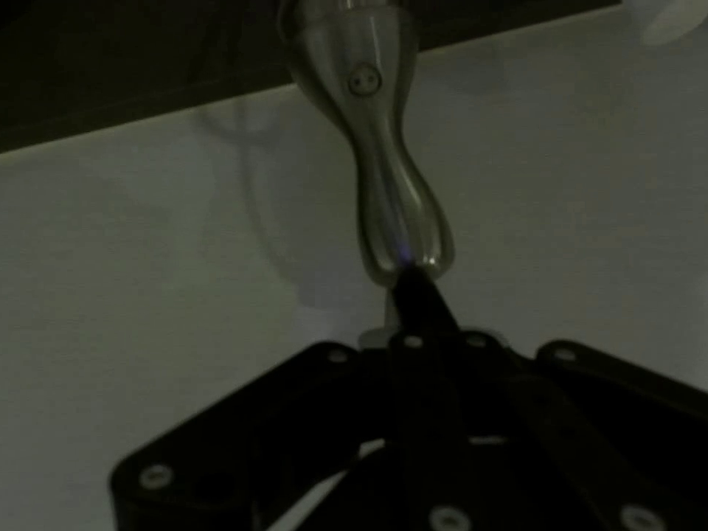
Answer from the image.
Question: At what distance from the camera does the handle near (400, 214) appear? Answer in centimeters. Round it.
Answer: 17

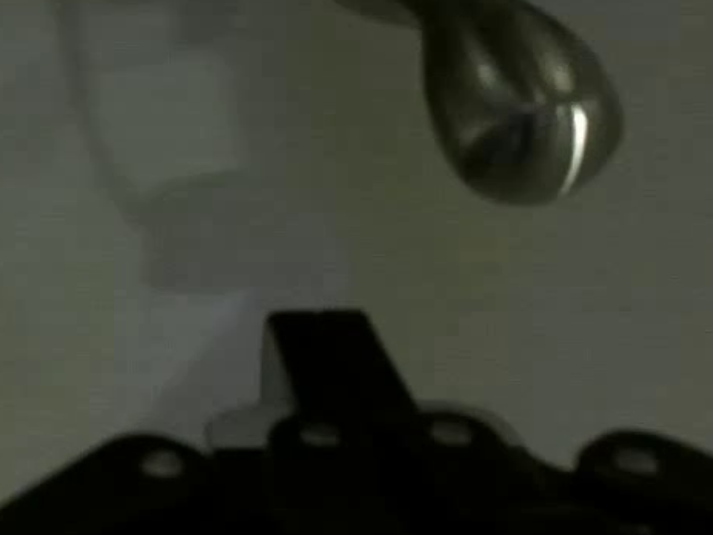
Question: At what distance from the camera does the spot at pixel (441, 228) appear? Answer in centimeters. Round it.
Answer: 35

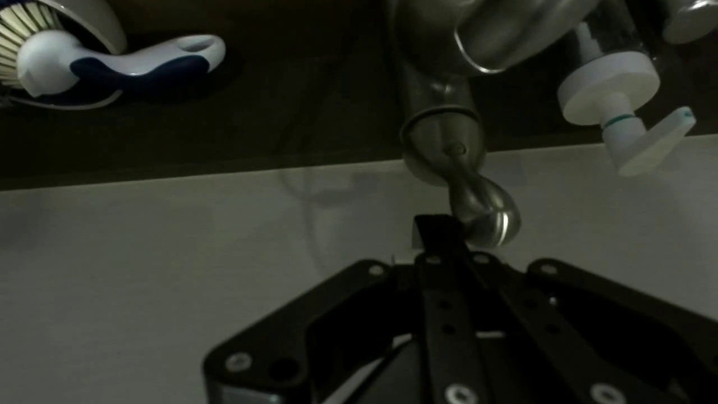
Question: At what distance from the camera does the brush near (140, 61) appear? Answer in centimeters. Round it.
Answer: 30

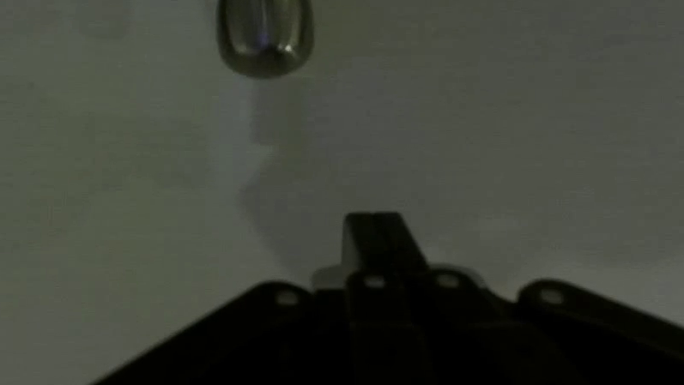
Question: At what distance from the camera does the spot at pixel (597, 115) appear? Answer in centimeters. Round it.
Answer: 34

